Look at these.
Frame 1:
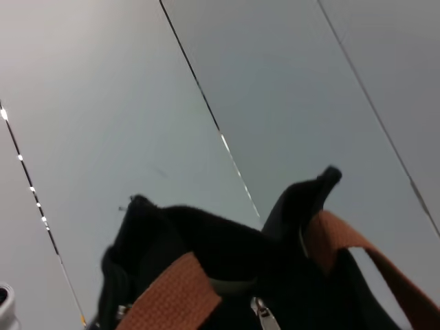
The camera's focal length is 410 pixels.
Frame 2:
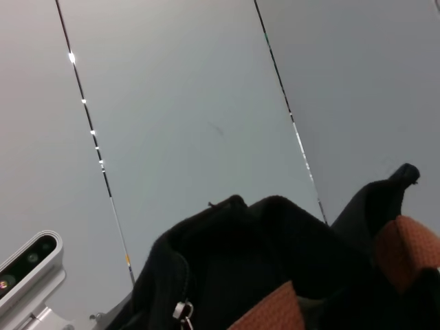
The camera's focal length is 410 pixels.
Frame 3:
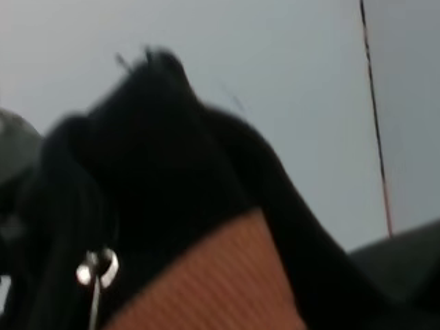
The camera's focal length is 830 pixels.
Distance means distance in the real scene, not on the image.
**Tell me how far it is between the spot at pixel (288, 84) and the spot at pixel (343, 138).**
approx 0.090 m

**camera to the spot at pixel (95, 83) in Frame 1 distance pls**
Looks like 0.903 m.

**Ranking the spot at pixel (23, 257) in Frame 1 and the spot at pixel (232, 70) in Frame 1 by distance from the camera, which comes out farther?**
The spot at pixel (232, 70) in Frame 1, I'd say.

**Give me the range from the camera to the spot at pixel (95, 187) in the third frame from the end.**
Maybe 0.838 m.

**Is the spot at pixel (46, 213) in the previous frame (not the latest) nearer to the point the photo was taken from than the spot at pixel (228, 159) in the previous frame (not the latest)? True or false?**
True.

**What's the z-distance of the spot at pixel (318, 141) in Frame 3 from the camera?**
Roughly 0.940 m.

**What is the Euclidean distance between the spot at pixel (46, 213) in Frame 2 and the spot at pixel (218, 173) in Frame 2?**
approx 0.332 m

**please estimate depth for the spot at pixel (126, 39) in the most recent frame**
0.882 m.

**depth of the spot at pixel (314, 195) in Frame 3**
Around 0.930 m.

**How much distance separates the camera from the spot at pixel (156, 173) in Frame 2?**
It's 0.819 m away.

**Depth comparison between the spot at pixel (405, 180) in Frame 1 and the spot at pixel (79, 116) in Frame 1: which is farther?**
The spot at pixel (79, 116) in Frame 1 is the farther one.

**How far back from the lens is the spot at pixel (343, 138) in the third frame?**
Somewhere near 0.952 m.

